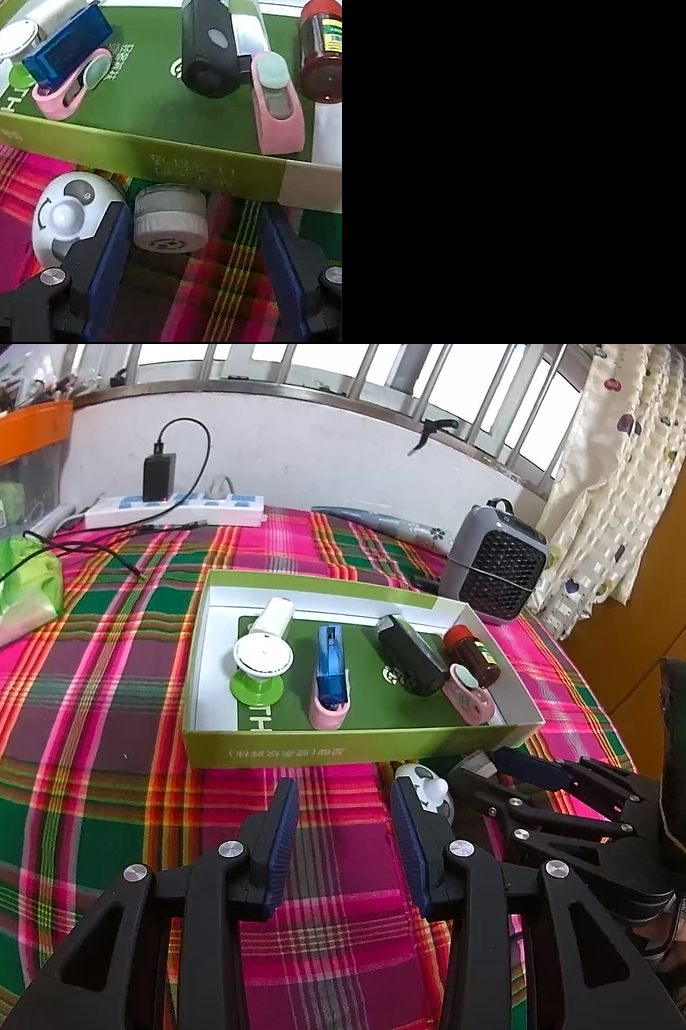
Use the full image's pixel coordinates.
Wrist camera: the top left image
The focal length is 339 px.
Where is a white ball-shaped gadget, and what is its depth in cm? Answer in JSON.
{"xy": [73, 214], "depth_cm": 11.9}
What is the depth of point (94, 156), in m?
0.142
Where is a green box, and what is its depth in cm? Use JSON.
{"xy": [106, 149], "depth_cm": 13.2}
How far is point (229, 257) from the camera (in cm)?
12.4
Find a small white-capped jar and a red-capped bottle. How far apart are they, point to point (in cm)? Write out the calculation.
Small white-capped jar: pixel (170, 219), depth ~ 11.0 cm
Red-capped bottle: pixel (327, 49), depth ~ 14.0 cm
Offset in the image plane ~ 9.4 cm
Depth offset = 14.0 - 11.0 = 3.0 cm
Distance = sqrt(offset in the image plane**2 + depth offset**2) = sqrt(9.4**2 + 3.0**2) = 9.9 cm
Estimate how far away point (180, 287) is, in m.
0.118
